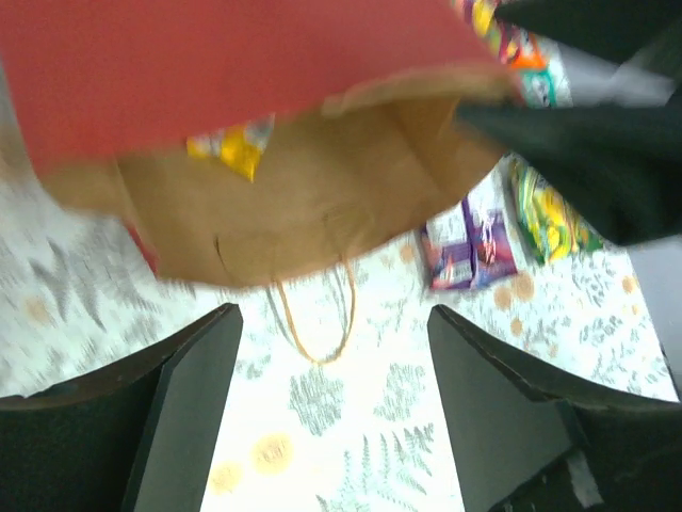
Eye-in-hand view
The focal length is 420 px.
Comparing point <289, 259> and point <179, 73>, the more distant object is point <289, 259>.
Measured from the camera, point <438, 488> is 413 mm away.
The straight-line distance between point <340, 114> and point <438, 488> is 397 mm.
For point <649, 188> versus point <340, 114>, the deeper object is point <340, 114>.
